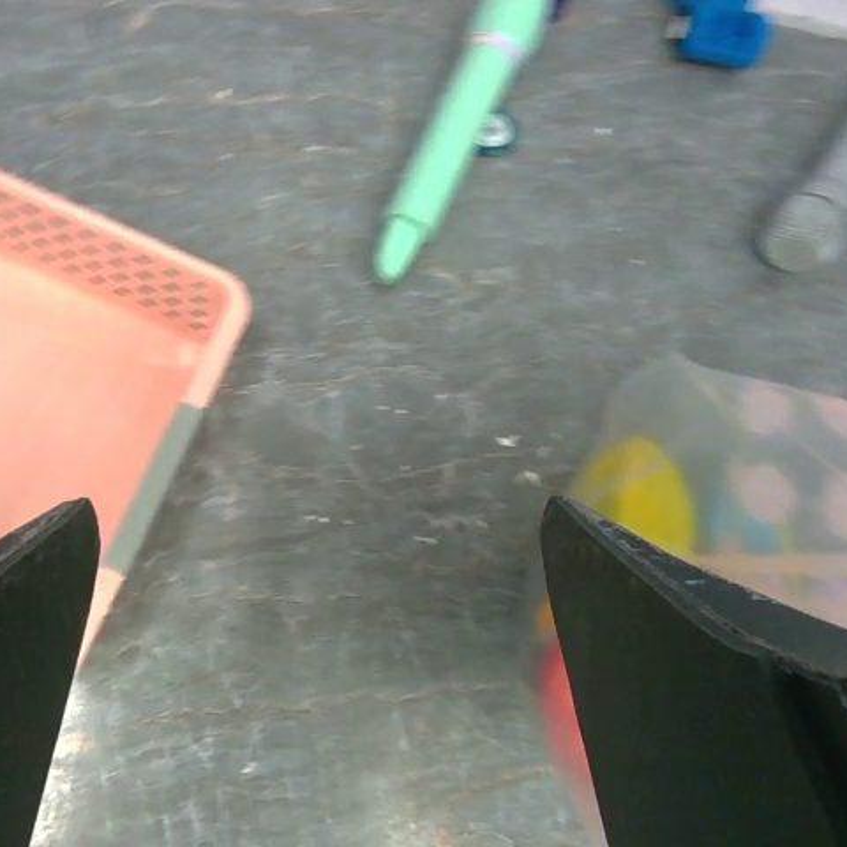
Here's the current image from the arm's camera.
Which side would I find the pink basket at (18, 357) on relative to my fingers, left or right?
Easy: left.
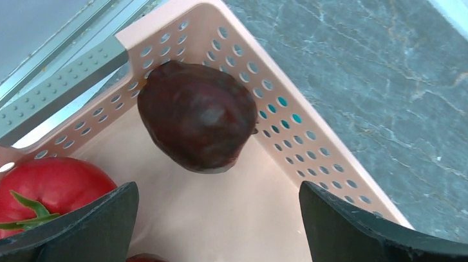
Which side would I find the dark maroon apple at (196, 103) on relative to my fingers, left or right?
Easy: left.
